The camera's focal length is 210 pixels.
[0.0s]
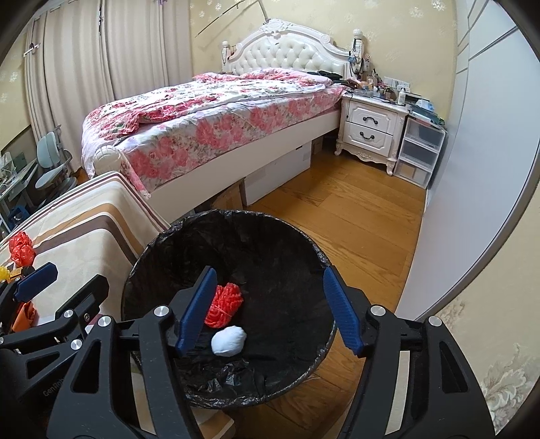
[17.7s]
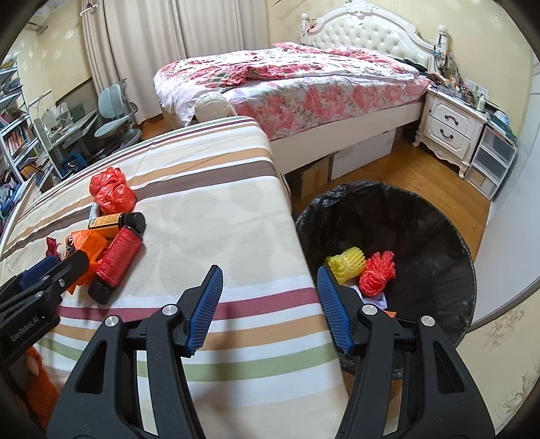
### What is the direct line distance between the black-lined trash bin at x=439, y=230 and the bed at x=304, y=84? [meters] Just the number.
0.619

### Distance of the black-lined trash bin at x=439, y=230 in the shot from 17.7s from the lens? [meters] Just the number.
0.244

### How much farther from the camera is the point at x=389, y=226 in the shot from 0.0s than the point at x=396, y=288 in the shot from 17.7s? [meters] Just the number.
0.772

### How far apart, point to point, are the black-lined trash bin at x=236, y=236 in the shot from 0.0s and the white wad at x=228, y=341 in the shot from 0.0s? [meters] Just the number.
0.169

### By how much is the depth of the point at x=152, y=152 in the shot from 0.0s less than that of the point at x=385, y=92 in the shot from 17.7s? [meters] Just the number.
0.246

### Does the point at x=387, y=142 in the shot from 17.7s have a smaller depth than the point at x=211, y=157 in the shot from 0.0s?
No

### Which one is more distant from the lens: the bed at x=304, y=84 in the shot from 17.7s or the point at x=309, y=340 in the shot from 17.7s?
bed at x=304, y=84 in the shot from 17.7s

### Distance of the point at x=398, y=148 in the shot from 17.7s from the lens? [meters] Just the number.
1.373

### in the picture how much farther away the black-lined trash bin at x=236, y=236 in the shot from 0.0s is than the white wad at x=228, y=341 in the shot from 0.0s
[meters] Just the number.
0.061

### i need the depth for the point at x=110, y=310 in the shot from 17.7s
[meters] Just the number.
0.119

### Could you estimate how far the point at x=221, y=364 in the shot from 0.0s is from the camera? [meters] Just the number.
0.244

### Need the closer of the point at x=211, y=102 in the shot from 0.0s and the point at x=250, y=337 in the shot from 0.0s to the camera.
point at x=250, y=337 in the shot from 0.0s

